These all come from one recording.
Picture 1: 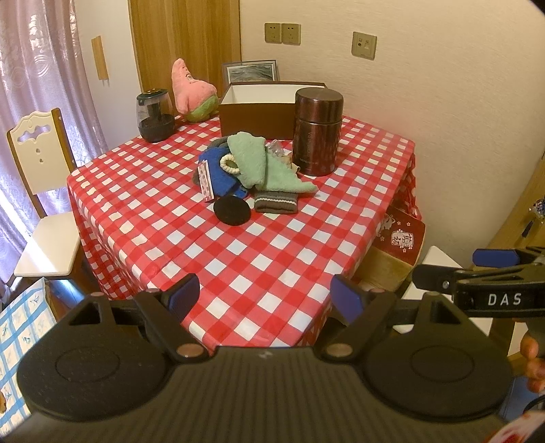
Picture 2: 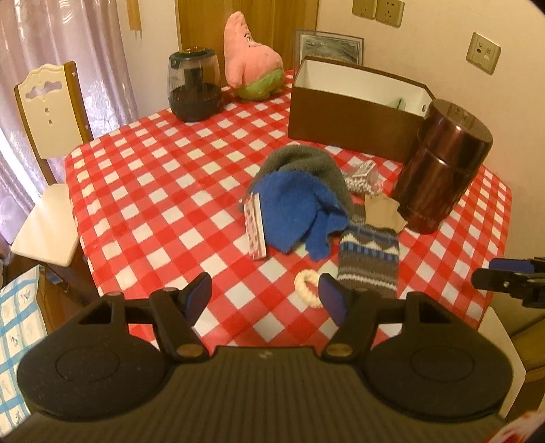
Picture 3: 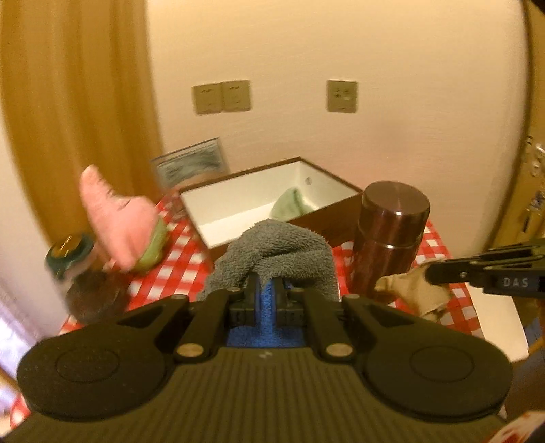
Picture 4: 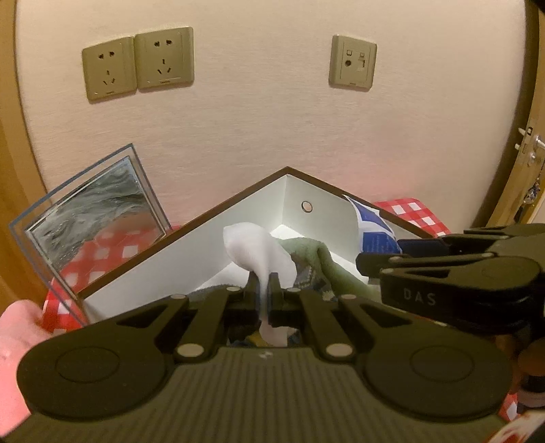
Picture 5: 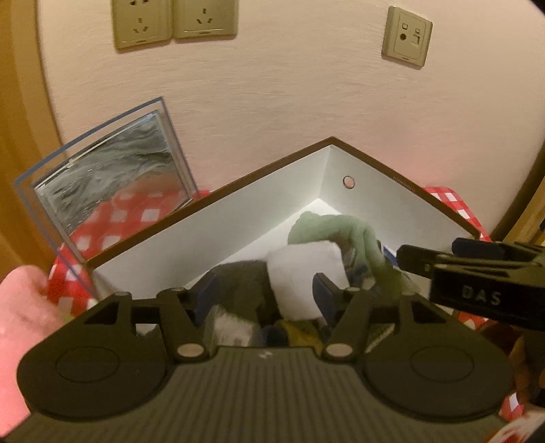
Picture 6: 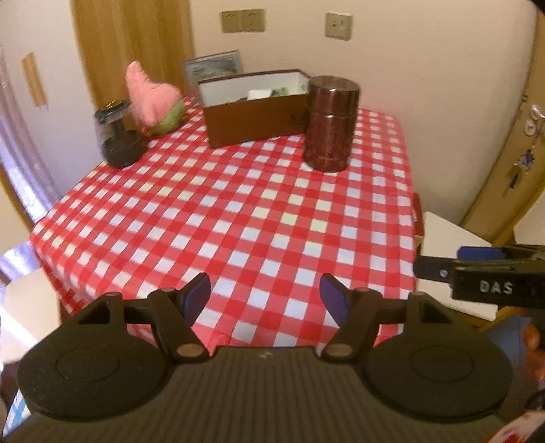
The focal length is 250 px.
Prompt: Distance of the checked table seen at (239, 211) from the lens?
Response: 465 mm

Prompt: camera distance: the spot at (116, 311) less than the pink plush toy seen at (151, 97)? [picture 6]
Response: Yes

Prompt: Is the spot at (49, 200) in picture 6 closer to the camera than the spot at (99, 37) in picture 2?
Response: No

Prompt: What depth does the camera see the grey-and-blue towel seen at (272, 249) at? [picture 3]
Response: 140 mm

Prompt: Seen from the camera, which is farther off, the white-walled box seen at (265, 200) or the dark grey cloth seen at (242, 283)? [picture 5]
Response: The white-walled box

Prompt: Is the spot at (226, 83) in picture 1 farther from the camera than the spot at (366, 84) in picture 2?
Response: Yes

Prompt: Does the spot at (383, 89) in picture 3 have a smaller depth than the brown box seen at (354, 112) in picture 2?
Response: No

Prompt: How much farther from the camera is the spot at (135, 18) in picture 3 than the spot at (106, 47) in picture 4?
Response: 246 mm

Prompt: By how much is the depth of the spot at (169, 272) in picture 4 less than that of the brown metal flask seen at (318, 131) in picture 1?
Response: 238 mm

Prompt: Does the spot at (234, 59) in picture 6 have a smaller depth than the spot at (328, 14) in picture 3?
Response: No

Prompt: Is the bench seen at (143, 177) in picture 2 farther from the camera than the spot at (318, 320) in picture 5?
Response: Yes

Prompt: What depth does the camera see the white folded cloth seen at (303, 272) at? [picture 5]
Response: 233 mm

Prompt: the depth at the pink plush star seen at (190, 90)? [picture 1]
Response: 754 mm

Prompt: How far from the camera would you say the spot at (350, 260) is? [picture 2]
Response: 308 mm

